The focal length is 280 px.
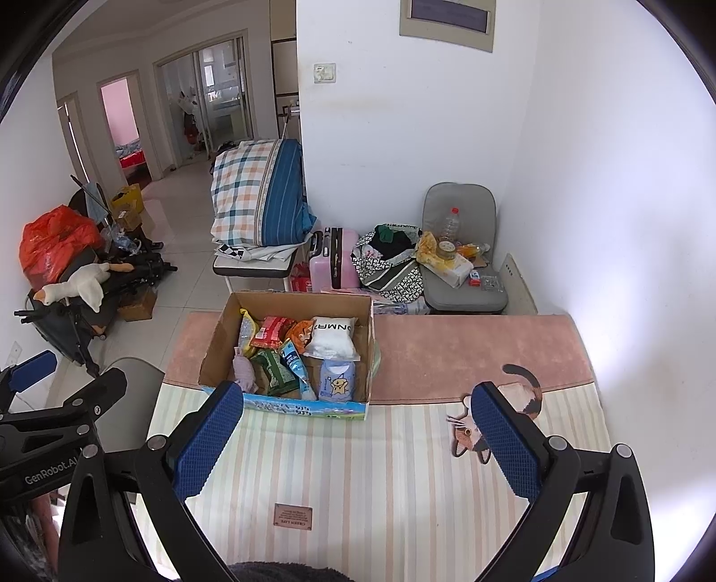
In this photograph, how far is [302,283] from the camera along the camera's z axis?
5.055 ft

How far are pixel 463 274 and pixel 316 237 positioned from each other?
0.72 meters

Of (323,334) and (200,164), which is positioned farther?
(200,164)

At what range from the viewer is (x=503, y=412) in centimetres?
8.3

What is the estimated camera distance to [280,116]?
3097 millimetres

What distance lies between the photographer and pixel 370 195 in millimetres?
1266

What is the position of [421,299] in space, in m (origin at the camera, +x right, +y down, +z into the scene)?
(0.301, -0.020, 1.248)

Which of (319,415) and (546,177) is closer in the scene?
(319,415)

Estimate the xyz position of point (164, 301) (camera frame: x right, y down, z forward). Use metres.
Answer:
(-1.418, -0.019, 1.697)

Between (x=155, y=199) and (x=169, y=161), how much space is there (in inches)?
46.38

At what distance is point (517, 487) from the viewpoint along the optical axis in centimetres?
6.3

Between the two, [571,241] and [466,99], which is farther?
[466,99]

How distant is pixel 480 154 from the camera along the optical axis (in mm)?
1030

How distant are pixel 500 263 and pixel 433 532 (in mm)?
1247

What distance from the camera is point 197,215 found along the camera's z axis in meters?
2.48

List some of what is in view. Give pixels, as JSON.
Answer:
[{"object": "cat-shaped mat", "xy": [515, 403]}]

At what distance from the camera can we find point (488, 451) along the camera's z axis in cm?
48.7

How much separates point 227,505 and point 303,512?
0.16 metres
